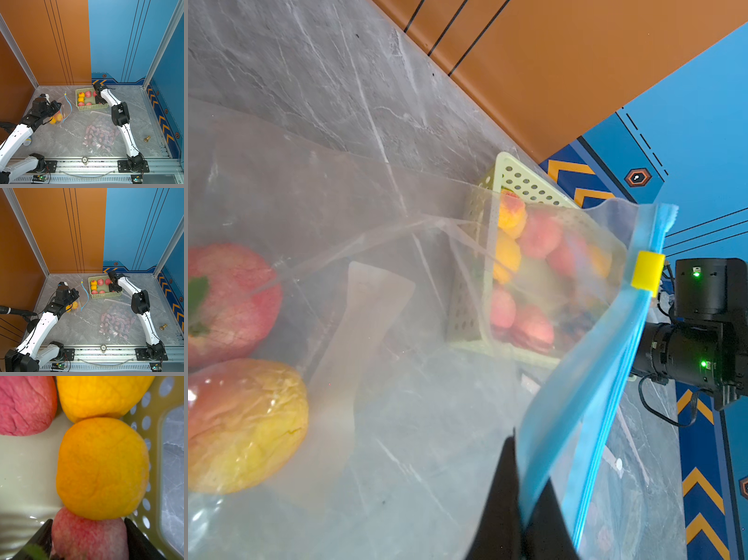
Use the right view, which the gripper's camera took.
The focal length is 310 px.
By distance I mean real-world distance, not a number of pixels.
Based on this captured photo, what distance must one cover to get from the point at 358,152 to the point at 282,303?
16.0 cm

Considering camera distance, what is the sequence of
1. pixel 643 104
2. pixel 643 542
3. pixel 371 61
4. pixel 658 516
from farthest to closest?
pixel 658 516 → pixel 643 542 → pixel 643 104 → pixel 371 61

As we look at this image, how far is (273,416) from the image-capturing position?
0.229m

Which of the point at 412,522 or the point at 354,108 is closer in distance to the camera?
the point at 412,522

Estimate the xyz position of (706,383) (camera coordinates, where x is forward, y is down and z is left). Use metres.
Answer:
(0.270, 0.095, -0.232)

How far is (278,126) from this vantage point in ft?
1.016

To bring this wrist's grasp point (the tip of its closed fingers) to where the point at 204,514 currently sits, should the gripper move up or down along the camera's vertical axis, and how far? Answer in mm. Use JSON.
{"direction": "down", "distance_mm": 89}

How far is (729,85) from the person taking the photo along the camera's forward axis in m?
0.366

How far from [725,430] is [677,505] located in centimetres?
20.8

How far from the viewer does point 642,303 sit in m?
0.105

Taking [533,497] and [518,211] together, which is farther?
[518,211]

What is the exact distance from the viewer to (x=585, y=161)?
534 mm

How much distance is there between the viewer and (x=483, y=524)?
65 millimetres

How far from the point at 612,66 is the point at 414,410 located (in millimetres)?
468

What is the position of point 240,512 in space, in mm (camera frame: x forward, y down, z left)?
(241, 145, 146)

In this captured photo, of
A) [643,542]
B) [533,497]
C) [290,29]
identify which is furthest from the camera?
[643,542]

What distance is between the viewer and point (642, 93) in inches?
16.11

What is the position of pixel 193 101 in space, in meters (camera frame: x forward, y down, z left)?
(0.280, -0.128, 0.205)

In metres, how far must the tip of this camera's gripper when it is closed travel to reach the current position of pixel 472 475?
0.283

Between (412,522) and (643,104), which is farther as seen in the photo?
(643,104)

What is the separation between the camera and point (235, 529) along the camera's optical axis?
239 millimetres

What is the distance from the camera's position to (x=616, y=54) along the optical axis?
1.252ft

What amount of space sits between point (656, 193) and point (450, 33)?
1.414ft

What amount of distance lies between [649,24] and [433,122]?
290mm

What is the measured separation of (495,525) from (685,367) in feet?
1.024

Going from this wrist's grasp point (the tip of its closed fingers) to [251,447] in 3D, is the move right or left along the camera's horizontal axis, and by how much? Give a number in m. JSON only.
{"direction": "left", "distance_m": 0.149}

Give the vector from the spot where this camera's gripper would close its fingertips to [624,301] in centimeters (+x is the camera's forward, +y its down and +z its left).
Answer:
(1.5, -4.1, -4.1)
